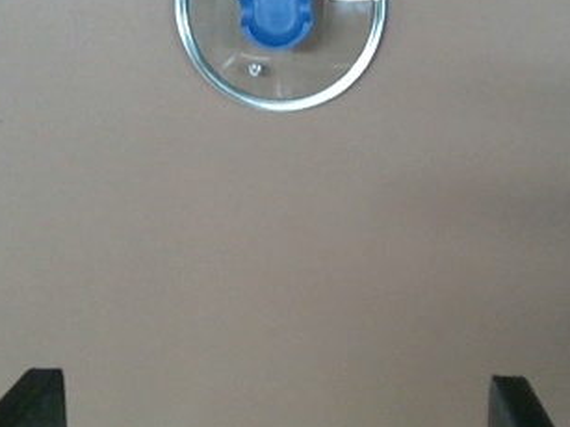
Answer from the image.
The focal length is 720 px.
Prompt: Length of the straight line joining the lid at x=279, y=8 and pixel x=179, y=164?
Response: I get 17.3 cm.

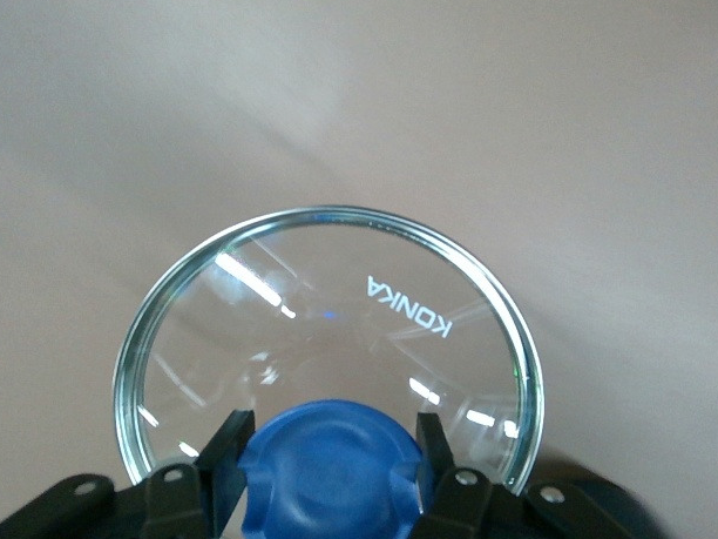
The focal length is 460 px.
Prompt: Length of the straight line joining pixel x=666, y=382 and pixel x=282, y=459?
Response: I get 36.8 cm.

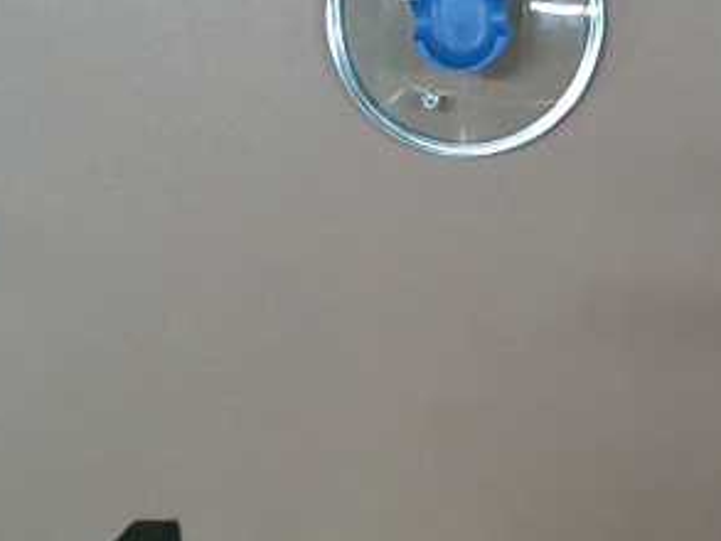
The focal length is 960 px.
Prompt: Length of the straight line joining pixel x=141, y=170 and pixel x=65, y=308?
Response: I get 11.2 cm.

